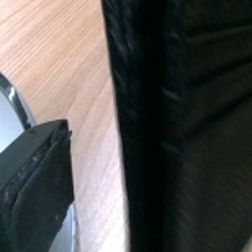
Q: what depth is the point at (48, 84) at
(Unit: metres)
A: 0.259 m from the camera.
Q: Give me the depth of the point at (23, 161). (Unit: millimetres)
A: Looks like 75 mm.
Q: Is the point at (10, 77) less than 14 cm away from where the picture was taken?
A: no
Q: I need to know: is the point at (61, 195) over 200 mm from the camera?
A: no
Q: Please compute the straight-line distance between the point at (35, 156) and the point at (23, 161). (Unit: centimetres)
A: Looks like 0.4 cm.
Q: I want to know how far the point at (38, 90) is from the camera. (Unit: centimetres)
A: 25.5 cm, roughly.
